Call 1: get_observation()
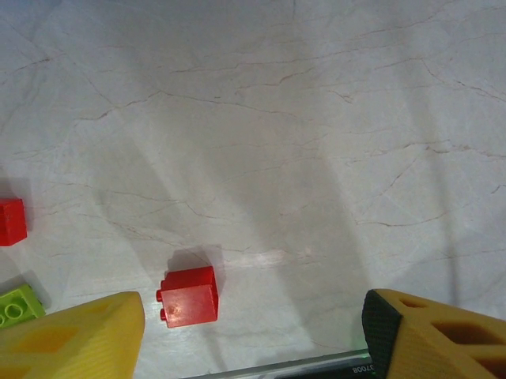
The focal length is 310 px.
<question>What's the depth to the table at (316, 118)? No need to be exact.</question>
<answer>0.24 m</answer>
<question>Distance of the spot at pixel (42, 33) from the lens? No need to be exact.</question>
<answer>0.22 m</answer>
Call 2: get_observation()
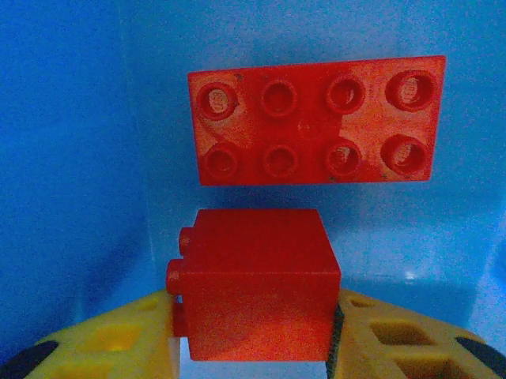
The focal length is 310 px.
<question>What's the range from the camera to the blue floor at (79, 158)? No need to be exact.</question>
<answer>0.08 m</answer>
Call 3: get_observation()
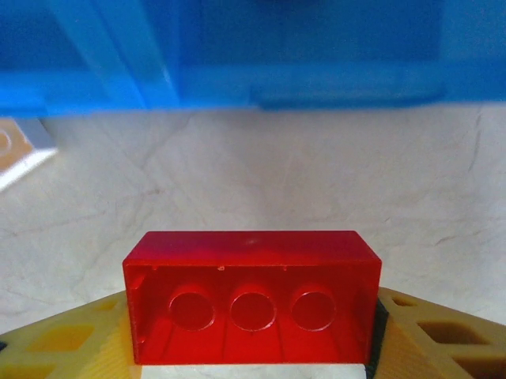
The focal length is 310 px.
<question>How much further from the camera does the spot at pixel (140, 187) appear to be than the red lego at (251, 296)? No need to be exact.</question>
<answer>0.11 m</answer>
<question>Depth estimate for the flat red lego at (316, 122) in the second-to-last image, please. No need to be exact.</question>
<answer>0.08 m</answer>
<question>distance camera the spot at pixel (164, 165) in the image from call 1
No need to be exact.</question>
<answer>0.24 m</answer>
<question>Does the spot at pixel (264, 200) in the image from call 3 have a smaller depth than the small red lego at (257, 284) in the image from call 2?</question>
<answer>no</answer>
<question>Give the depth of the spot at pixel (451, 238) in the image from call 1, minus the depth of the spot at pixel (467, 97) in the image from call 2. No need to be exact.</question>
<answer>0.18 m</answer>
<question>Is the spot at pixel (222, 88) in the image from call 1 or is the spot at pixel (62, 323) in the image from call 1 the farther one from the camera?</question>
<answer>the spot at pixel (222, 88) in the image from call 1</answer>
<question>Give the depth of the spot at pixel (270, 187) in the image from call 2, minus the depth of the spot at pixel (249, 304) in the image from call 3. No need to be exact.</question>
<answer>0.03 m</answer>
